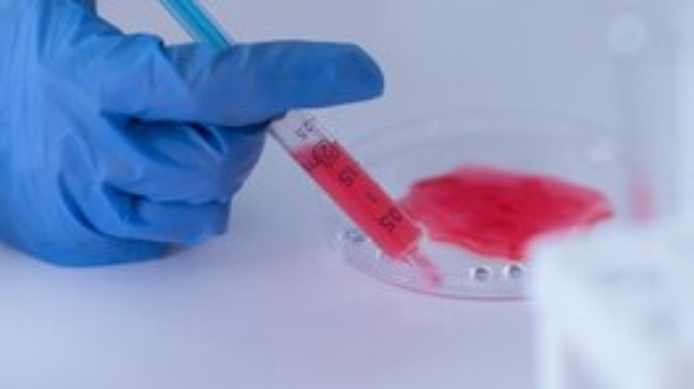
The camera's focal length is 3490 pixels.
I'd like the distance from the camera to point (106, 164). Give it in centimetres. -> Depth: 98.6 cm.
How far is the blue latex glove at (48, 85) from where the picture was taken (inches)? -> It's roughly 39.1 in from the lens.
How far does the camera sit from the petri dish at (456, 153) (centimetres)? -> Approximately 106.3 cm.
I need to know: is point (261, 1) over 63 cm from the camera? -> yes
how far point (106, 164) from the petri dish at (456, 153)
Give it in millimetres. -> It's about 126 mm.
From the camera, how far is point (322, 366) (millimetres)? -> About 955 mm from the camera.
